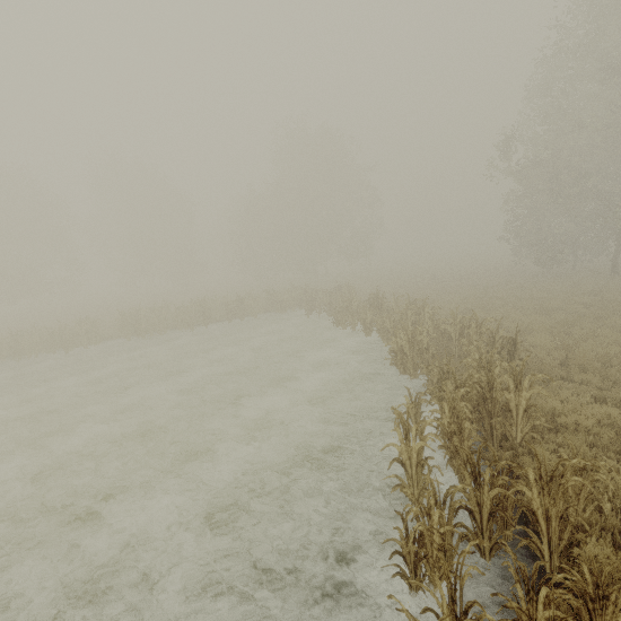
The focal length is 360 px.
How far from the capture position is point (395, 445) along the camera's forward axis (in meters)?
6.09

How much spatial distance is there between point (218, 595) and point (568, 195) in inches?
1123

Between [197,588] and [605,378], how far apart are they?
1076 centimetres

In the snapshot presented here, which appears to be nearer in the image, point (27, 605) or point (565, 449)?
point (27, 605)

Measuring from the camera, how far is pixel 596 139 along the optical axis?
73.8ft

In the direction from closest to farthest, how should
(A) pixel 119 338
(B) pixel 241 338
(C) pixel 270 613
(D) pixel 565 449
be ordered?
(C) pixel 270 613
(D) pixel 565 449
(B) pixel 241 338
(A) pixel 119 338

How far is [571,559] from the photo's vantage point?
455 centimetres

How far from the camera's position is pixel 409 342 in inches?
460

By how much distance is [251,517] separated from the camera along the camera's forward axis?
6.79 m

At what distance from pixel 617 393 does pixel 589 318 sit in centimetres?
794

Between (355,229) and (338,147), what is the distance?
33.4 feet

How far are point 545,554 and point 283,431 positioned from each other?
656cm

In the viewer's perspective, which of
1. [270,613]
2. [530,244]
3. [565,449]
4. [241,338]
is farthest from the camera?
[530,244]

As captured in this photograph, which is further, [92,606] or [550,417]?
[550,417]

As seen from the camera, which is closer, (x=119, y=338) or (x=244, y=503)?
(x=244, y=503)

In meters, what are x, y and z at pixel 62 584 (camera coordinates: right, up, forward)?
(-4.12, -4.55, 5.69)

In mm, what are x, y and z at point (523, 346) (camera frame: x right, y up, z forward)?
(7679, -1312, 13232)
